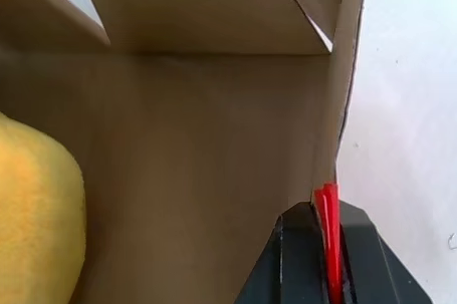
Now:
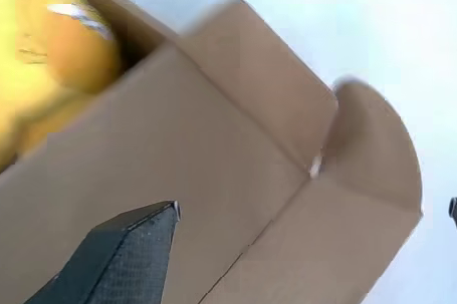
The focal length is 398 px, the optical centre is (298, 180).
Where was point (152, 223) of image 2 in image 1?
on the gripper
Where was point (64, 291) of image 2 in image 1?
on the gripper
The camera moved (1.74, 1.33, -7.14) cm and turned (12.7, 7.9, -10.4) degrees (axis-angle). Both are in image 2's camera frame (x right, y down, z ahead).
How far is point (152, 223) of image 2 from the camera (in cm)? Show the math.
Match in image 1: it moves with the camera, so can't triangulate
Estimated depth ≈ 8.5 cm
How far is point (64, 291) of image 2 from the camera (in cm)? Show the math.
Match in image 1: it moves with the camera, so can't triangulate
Estimated depth ≈ 6.1 cm
